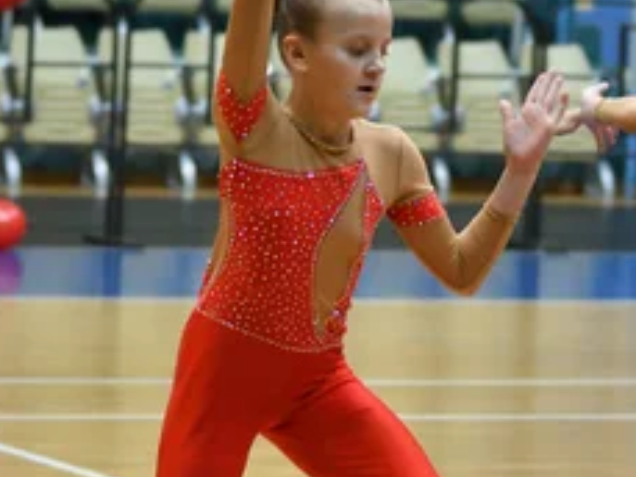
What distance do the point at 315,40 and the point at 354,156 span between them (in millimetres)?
248

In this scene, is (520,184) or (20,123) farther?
(20,123)

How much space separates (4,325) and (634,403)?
2.97 m

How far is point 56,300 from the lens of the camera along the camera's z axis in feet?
45.9

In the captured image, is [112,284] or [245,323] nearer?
[245,323]

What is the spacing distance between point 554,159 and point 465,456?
30.7ft

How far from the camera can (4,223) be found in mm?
16076

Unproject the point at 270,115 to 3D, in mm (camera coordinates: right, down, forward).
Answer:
(-80, -210, 5200)

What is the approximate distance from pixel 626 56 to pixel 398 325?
5.37 meters

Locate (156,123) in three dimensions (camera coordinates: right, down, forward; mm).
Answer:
(-929, -666, 17651)

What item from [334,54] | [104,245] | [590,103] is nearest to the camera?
[334,54]

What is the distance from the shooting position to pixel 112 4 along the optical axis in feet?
55.2

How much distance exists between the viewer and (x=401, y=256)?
17201 mm

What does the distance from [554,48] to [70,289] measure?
5.28 metres

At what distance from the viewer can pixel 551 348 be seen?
13.1 metres

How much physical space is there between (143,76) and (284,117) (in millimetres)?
12616

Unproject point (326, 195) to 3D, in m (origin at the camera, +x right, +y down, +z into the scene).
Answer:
(0.01, -0.07, 5.25)

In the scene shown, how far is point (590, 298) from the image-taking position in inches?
596

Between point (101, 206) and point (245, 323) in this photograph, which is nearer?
point (245, 323)

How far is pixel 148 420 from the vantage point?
10.6 meters

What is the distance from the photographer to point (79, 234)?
55.5 feet

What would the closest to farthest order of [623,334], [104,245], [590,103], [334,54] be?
[334,54], [590,103], [623,334], [104,245]

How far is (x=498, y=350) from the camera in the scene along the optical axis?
12.9 m
